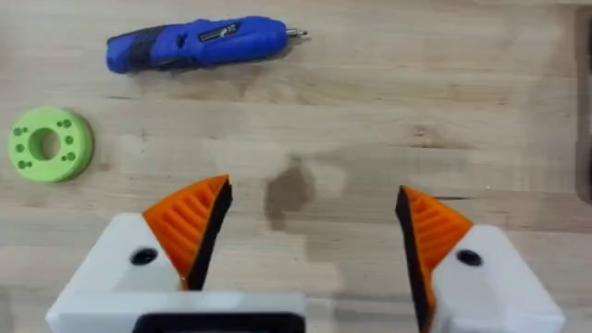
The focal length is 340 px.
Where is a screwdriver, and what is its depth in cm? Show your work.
Location: (199, 43)
Endpoints: (105, 53), (304, 34)
Size in pixels = √((304 − 105)² + (53 − 34)²) = 200 px
Actual size ≈ 22.9 cm
Depth = focal length × actual size ÷ size in pixels = 340 × 22.9 ÷ 200 = 38.9 cm
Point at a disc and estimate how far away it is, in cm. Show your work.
Location: (51, 142)
Endpoints: (7, 144), (94, 144)
Size in pixels = 94 − 7 = 87 px
Actual size ≈ 9.6 cm
Depth = focal length × actual size ÷ size in pixels = 340 × 9.6 ÷ 87 = 37.5 cm
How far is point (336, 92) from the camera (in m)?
0.41
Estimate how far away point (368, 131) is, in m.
0.40
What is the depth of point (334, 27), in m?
0.41
